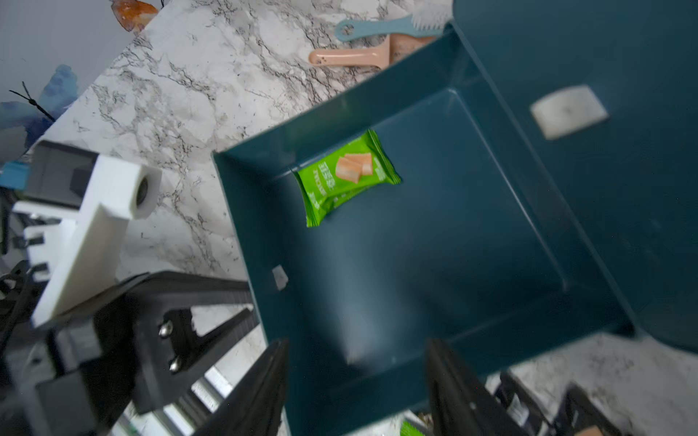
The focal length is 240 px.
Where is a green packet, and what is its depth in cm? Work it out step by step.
Pixel: (357, 167)
Endpoints: (303, 198), (385, 155)
Apparent size = √((385 - 303)² + (198 - 155)²) = 93 px
True size ≈ 7.7 cm
Distance = focal length · true size / apparent size = 240 · 7.7 / 93 = 19.9 cm
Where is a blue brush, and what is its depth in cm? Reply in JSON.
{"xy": [352, 29], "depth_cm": 33.5}
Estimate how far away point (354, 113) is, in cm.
19.4
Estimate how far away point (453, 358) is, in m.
0.080
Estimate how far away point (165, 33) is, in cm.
36.9
